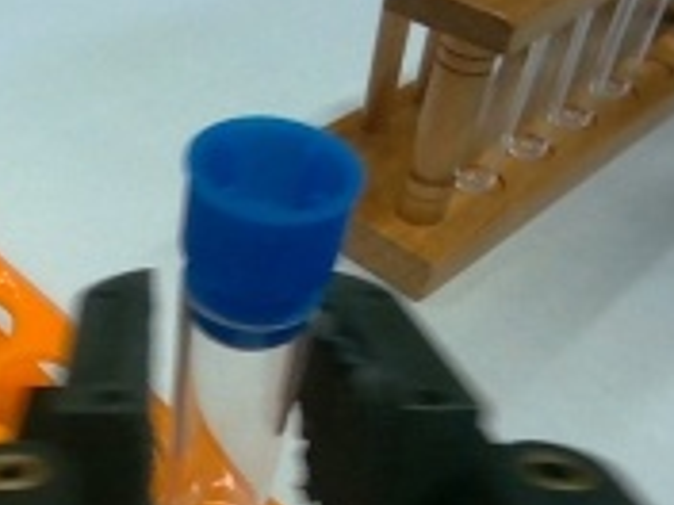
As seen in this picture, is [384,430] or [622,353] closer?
[384,430]

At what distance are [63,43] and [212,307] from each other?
30.1 cm

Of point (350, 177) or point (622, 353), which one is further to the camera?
point (622, 353)

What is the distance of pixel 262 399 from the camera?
87mm

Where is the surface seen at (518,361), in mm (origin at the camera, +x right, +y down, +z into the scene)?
(48, 31, 243)

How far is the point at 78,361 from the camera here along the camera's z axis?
0.081m

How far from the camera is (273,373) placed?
0.278 ft

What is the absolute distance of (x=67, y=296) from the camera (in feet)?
0.756

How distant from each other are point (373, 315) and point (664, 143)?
280 millimetres

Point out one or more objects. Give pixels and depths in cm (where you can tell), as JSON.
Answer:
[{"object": "clear test tube", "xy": [235, 430]}, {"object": "blue cap", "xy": [269, 216], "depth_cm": 7.2}]

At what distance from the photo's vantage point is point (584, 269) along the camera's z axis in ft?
0.916

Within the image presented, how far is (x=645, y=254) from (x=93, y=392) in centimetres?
24.4

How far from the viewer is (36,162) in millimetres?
277

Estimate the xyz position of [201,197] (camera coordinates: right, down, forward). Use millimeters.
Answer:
(-12, -5, 72)

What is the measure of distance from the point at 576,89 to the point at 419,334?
236 millimetres

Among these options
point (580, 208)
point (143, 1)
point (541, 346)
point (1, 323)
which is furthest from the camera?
point (143, 1)

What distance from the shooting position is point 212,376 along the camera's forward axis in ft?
0.275

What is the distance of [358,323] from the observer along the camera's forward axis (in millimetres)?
94
